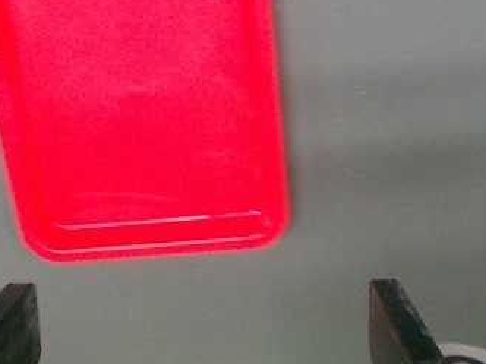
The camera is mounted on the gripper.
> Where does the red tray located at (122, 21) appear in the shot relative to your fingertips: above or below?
Above.
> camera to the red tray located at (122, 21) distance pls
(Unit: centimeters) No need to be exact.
53 centimetres.
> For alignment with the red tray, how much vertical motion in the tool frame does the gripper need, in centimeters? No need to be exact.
11 centimetres up.
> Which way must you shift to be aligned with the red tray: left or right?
Left.
